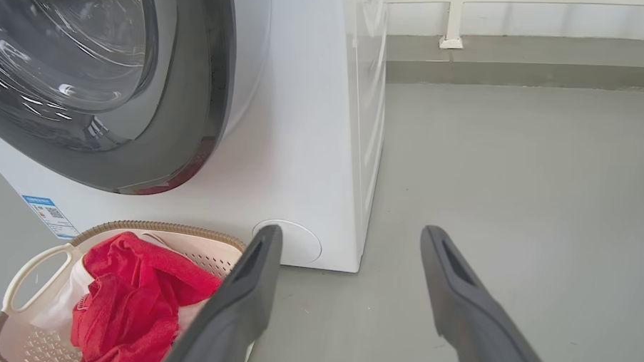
- What's the 3D distance the spot at pixel [55, 322] to the spot at pixel [48, 292]? Measure in cm. Number only.
= 3.9
- I'd like to know the distance between the spot at pixel [266, 40] and the spot at pixel [533, 125]. Measure in cm. Number only.
= 76.3
- Answer this for the image: the spot at pixel [533, 125] closer to the camera than the spot at pixel [55, 322]?
= nope
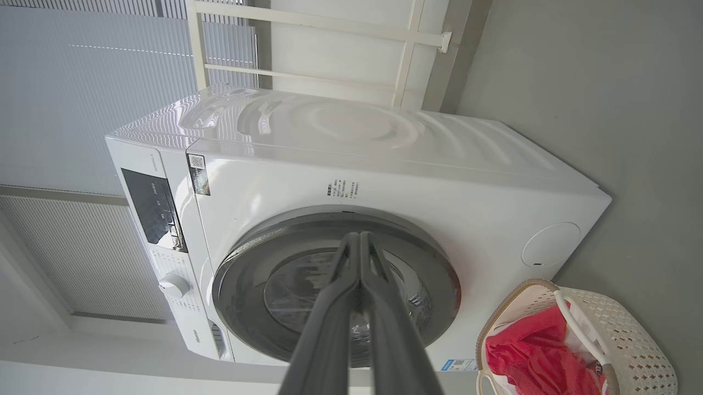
- What's the 3D distance the spot at pixel [527, 289] to the spot at pixel [475, 41]? Measure in cm. Number only.
= 91.1
- I'd like to know the distance between the spot at pixel [93, 41] and the spot at pixel [425, 237]. Measure in cm. Number only.
= 140.5
- Answer this for the image: the spot at pixel [470, 25] closer to the camera than the spot at pixel [527, 289]?
= nope
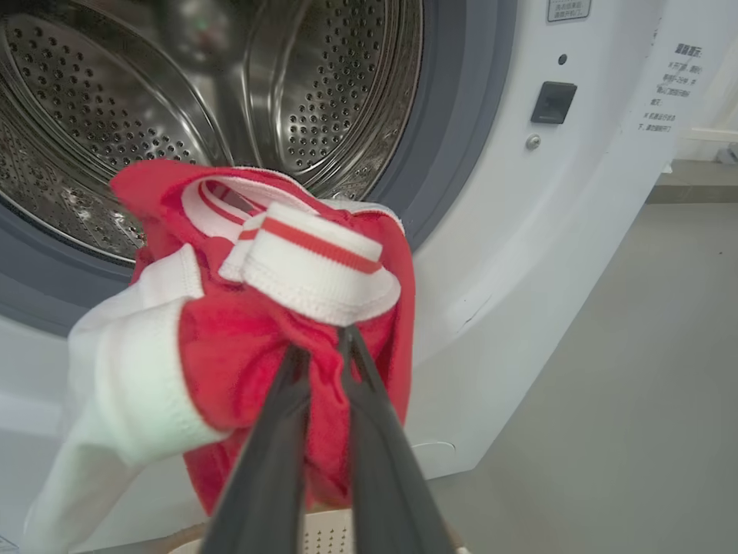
- What's the 3D distance the spot at pixel [658, 98] to the spot at pixel [556, 125]? Measure in cm. Number only.
= 5.4
- I'd like to know the distance between the spot at pixel [505, 37] and the spot at pixel [480, 148]. Measure in cm. Number only.
= 5.6
- Answer this for the image: the spot at pixel [480, 148] closer to the camera than the spot at pixel [505, 37]?
= nope
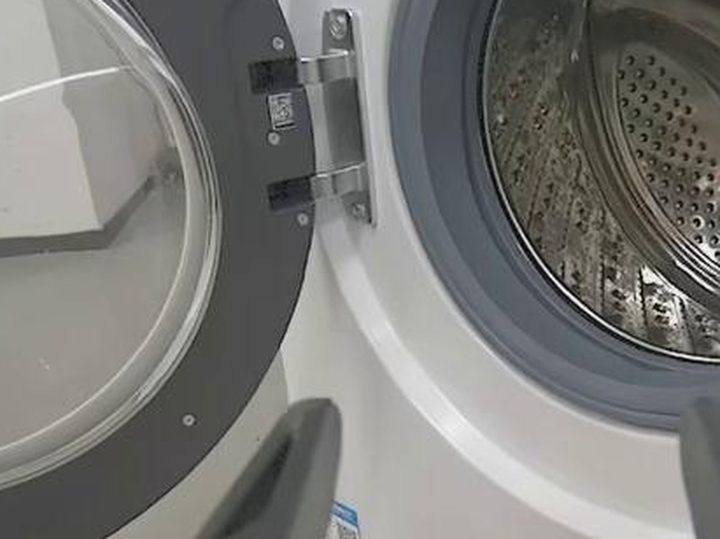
- What's the 3D distance the spot at pixel [95, 79] to the spot at pixel [505, 504]? Measure in cm. Number only.
= 35.6
- I'd like to know the distance between the spot at pixel [575, 186] and the spot at pixel [622, 424]. Measure in cm. Number only.
= 30.1
- Answer this for the image: the spot at pixel [505, 504] closer to the camera than the spot at pixel [652, 189]?
= yep
